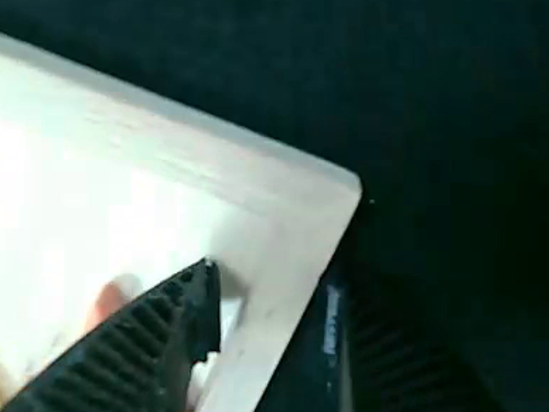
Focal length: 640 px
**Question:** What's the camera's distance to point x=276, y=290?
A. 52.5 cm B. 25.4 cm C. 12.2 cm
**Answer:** C

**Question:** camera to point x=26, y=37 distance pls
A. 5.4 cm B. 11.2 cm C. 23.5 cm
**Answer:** B

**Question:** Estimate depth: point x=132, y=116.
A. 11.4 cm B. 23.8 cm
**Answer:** A

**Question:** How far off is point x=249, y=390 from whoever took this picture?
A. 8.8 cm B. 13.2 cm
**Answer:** B

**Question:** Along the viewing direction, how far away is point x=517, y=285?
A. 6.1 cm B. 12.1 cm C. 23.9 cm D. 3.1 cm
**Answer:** B

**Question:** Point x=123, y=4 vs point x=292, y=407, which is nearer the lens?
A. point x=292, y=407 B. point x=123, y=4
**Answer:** B

